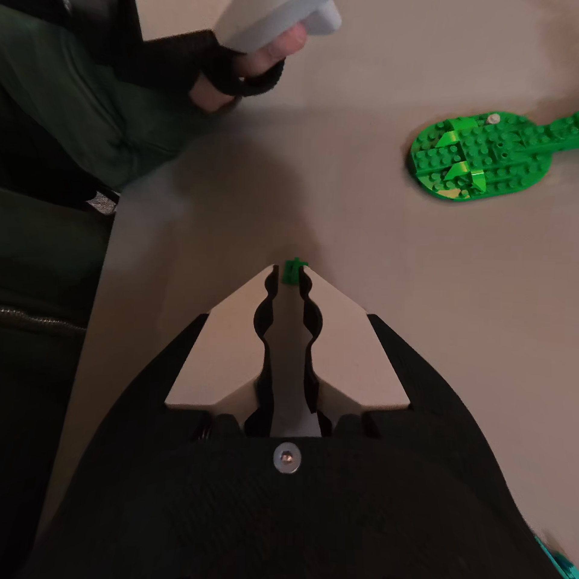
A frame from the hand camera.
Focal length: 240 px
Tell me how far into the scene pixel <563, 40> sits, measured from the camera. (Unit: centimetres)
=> 18.8 centimetres
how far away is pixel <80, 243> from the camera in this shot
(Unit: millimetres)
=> 175 millimetres
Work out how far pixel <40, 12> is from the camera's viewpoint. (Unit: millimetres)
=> 108 millimetres
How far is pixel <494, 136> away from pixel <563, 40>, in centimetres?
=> 11.9 centimetres
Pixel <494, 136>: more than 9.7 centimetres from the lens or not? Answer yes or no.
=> Yes
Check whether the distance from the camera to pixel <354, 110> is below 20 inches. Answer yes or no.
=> Yes
